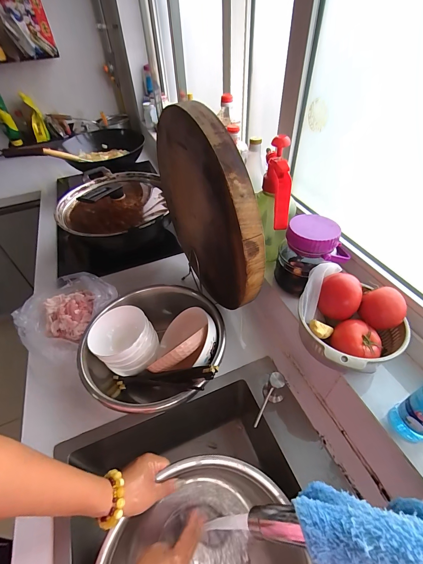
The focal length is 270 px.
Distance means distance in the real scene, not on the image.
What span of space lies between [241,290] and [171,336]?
21.5cm

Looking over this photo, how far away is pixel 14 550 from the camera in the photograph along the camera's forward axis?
14.92 inches

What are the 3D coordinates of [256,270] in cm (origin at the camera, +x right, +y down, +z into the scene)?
(7.3, -1.8, 43.9)

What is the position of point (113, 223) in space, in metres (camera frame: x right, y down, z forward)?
(-0.290, -0.173, 0.805)

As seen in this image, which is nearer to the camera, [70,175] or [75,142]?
[75,142]

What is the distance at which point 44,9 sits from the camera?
154.3 centimetres

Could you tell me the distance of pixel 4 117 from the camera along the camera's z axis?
4.803 feet

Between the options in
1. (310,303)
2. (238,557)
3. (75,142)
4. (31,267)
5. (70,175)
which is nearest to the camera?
(310,303)

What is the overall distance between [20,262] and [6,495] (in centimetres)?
152.4

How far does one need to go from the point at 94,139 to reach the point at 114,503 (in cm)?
134.4

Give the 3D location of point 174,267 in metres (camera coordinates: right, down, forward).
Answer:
(-0.109, -0.042, 0.813)

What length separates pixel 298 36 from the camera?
0.49 metres

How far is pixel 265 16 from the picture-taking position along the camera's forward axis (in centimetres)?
70.1

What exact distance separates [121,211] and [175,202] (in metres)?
0.29

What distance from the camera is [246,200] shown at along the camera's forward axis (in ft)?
1.26

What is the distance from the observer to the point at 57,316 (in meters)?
0.62

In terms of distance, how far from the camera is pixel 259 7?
66.4 centimetres

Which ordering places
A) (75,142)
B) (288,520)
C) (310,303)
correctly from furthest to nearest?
1. (75,142)
2. (310,303)
3. (288,520)

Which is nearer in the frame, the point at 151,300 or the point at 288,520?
the point at 288,520

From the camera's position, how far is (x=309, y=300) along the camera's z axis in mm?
458

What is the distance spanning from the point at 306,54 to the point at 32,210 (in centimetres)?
131.9

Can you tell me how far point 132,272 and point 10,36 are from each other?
5.236 feet
